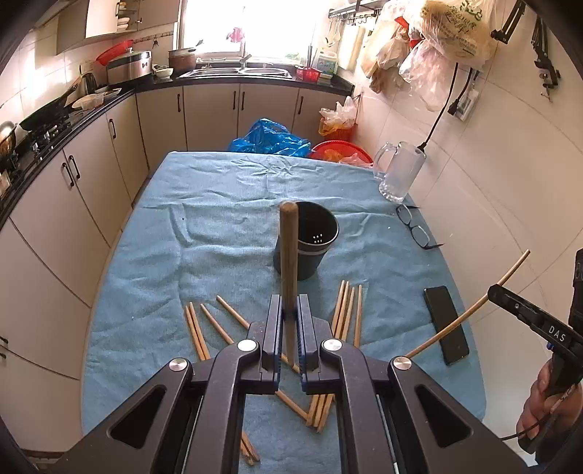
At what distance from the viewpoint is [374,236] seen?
0.453 meters

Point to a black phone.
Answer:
(445,325)

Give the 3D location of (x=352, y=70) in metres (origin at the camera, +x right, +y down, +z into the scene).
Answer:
(0.415, -1.150, 1.126)

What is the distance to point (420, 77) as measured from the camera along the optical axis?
1.566 ft

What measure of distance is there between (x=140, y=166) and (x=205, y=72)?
0.826 metres

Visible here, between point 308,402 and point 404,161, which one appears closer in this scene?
point 308,402

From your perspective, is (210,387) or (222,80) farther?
(222,80)

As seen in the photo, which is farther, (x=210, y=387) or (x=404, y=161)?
(x=404, y=161)

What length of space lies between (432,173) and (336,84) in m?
1.082

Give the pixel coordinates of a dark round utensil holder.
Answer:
[310, 241]

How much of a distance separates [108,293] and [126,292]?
38mm

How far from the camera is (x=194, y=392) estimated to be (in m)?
0.059

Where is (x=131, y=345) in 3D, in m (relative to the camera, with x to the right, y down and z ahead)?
(-0.223, 0.145, 0.233)

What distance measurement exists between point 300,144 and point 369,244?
485 mm

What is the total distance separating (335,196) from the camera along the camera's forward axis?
1.689 feet

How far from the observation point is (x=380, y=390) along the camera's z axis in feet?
0.200

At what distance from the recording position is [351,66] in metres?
1.103

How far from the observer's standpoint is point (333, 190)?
0.530 meters

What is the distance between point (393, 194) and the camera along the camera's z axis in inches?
21.63

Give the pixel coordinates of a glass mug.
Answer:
[401,171]
